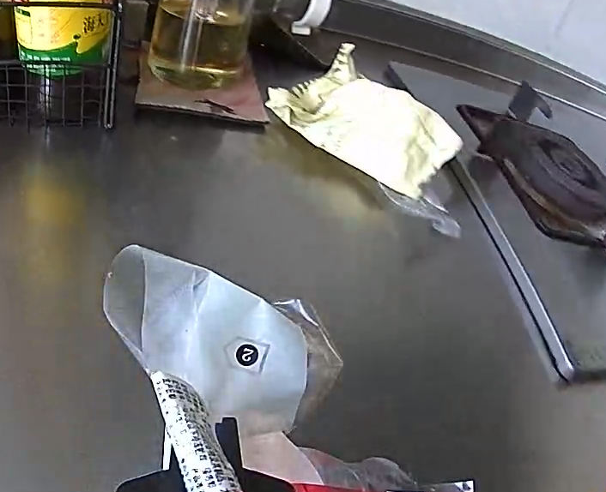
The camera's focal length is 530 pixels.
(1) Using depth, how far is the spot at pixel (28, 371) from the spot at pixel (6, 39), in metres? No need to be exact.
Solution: Looks like 0.23 metres.
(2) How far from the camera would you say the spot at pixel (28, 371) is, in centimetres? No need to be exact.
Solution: The depth is 21 centimetres.
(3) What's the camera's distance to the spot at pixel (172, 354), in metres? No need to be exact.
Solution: The spot at pixel (172, 354) sits about 0.11 metres away.
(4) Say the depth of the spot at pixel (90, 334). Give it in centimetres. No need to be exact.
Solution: It's about 23 centimetres away.
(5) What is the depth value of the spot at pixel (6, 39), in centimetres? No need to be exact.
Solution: Approximately 29 centimetres.
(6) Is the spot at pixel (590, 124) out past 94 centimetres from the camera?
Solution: No
